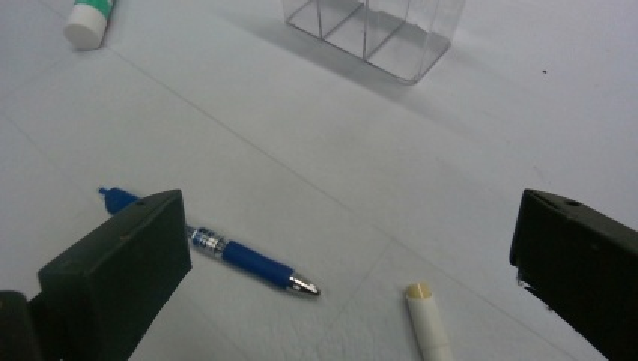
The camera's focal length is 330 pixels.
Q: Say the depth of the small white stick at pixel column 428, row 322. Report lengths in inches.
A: 6.0 inches
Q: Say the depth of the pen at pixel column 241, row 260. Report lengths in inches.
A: 6.8 inches
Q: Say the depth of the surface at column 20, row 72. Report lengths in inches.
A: 10.6 inches
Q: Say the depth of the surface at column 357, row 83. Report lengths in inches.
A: 9.4 inches
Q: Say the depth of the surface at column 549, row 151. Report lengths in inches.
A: 7.9 inches
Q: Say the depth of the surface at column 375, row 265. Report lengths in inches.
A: 6.9 inches
